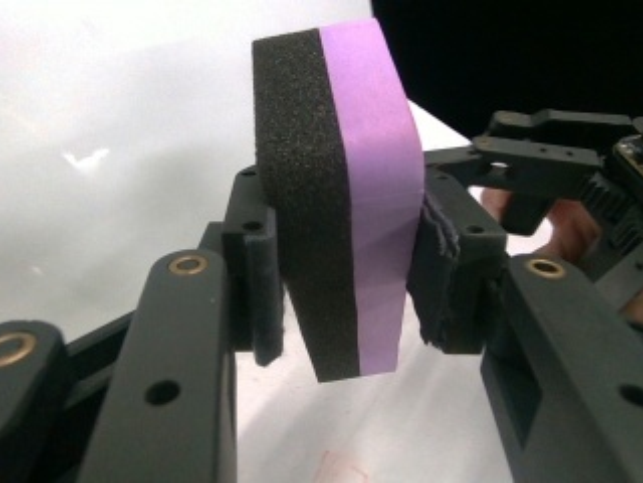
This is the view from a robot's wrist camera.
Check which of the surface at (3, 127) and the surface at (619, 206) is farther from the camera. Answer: surface at (619, 206)
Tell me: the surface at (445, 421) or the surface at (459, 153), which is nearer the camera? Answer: surface at (459, 153)
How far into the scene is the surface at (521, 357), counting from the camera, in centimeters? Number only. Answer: 7.8
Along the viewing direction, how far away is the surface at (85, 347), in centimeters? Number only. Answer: 7.3
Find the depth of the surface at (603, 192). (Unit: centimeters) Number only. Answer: 16.7
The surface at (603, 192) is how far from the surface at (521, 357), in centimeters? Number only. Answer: 12.0
